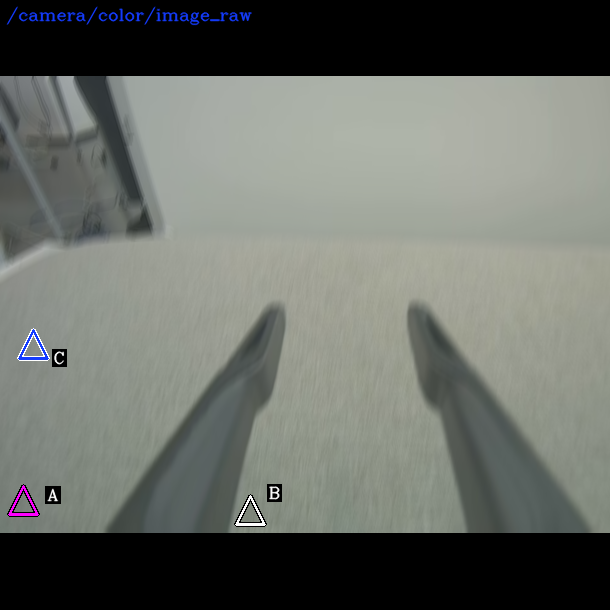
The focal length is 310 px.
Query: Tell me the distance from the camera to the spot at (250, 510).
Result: 154 millimeters
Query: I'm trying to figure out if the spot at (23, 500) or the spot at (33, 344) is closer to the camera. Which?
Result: the spot at (23, 500)
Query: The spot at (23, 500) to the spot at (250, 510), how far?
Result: 117 millimeters
